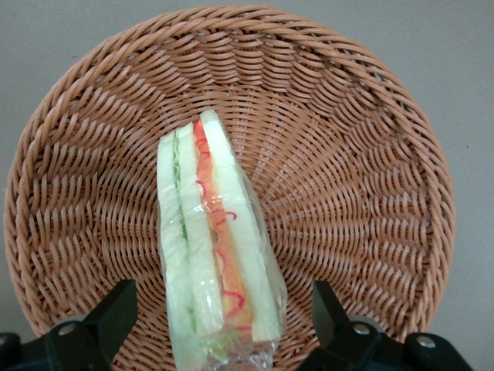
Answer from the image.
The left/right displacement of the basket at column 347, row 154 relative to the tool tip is three inches to the right.
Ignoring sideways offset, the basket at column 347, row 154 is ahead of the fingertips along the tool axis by three inches.
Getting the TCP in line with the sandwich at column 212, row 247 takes zero inches to the left and one inch up.
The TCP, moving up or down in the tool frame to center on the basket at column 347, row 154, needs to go three inches up.
